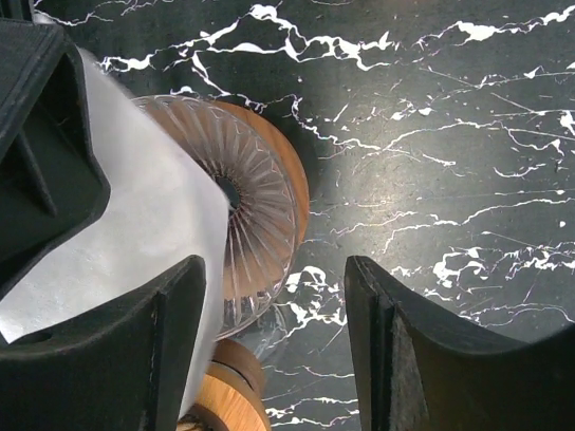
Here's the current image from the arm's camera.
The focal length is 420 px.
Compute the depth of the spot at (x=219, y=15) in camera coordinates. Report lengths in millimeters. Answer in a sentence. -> The spot at (x=219, y=15) sits 323 mm from the camera.
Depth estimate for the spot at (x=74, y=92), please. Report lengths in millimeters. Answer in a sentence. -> Looking through the camera, the spot at (x=74, y=92) is about 101 mm away.
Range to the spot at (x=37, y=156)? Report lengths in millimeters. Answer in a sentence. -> Relative to the camera, the spot at (x=37, y=156) sits at a depth of 107 mm.
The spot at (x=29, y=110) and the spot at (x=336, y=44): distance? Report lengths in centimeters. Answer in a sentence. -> The distance separating the spot at (x=29, y=110) and the spot at (x=336, y=44) is roughly 27.9 cm.
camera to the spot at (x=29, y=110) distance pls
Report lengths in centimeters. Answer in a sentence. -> Relative to the camera, the spot at (x=29, y=110) sits at a depth of 8.0 cm.
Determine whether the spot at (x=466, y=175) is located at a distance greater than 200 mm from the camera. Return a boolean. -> true
